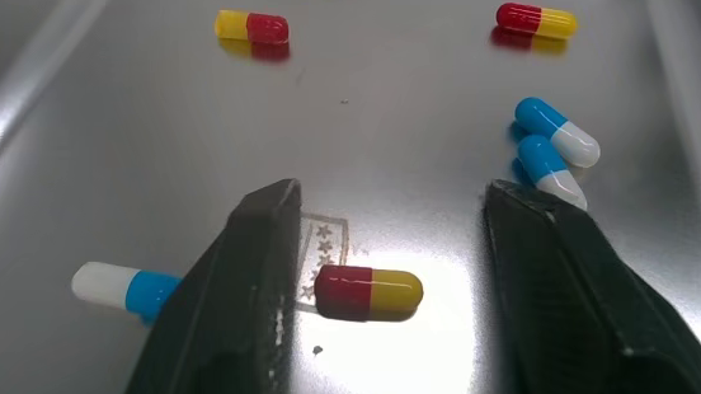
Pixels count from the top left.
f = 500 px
Is the blue-white capsule at (x=133, y=290) positioned on the right or on the left of the blue-and-white capsule at (x=536, y=116), as seen in the image? left
For the blue-white capsule at (x=133, y=290) to end up at the red-and-yellow capsule at (x=351, y=292), does it shift right or left? right
relative to the blue-and-white capsule at (x=536, y=116), is the red-and-yellow capsule at (x=351, y=292) down or up in the photo down
To reach the blue-and-white capsule at (x=536, y=116) in this image, which way should the blue-white capsule at (x=133, y=290) go vertically? up
